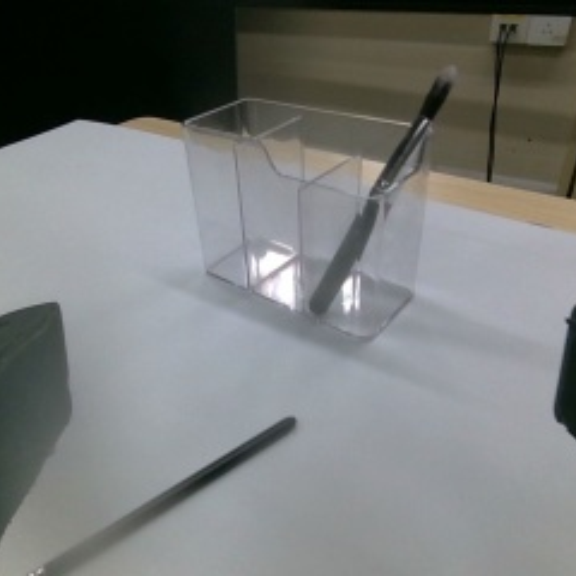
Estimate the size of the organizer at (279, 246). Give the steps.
Real size ≈ 13.2 cm
Edges: (196, 202), (422, 234)
Apparent size = √((422 - 196)² + (234 - 202)²) = 228 px
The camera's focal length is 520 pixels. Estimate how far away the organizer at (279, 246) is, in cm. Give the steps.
Depth = focal length × real size / apparent size = 520 × 13.2 / 228 = 30.1 cm
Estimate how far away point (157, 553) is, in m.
0.194
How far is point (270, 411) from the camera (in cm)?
24.7
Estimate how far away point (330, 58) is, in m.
1.549
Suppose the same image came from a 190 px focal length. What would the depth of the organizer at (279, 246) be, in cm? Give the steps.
Depth = focal length × real size / apparent size = 190 × 13.2 / 228 = 11.0 cm
